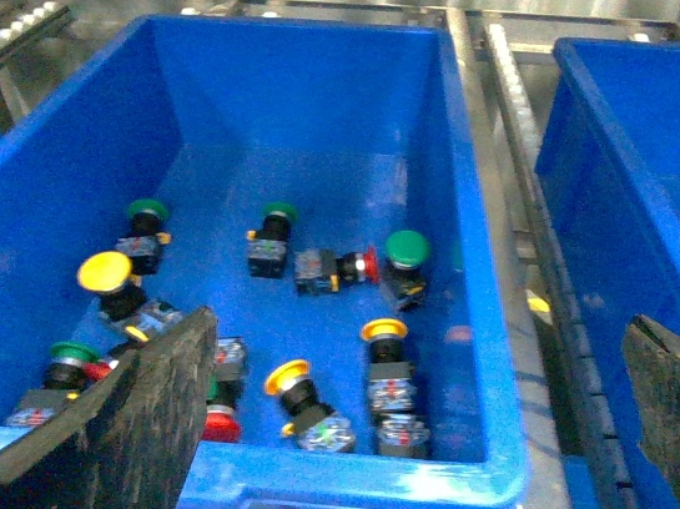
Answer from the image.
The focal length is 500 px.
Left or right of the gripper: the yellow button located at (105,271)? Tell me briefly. That's left.
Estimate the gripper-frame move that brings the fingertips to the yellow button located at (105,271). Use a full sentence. You'd move 22.7 cm to the left, 17.3 cm down and 25.5 cm forward.
